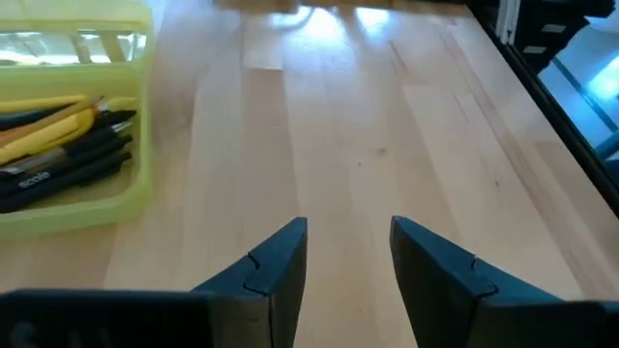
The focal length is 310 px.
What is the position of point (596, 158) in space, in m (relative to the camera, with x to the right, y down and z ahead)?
(0.326, -0.022, 0.356)

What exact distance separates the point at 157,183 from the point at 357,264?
17.6 cm

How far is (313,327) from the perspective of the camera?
216 mm

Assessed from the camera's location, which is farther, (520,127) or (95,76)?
(520,127)

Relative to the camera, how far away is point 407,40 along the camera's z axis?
44.2 cm

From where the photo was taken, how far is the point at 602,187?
0.338m

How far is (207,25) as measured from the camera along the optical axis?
1.274 feet

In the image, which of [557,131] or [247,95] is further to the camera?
[557,131]

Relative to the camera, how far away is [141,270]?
21.8 centimetres

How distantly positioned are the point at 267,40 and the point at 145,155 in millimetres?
221

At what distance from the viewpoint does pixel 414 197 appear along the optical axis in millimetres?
290

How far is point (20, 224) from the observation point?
0.215m

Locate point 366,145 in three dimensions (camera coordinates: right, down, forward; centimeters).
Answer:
(5.4, -3.2, 31.7)

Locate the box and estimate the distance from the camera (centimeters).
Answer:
[131,197], 23.6 centimeters

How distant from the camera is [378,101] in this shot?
0.357 metres

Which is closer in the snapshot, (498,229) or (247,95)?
(498,229)

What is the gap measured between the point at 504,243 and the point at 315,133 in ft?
0.659

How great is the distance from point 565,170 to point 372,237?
25.2cm
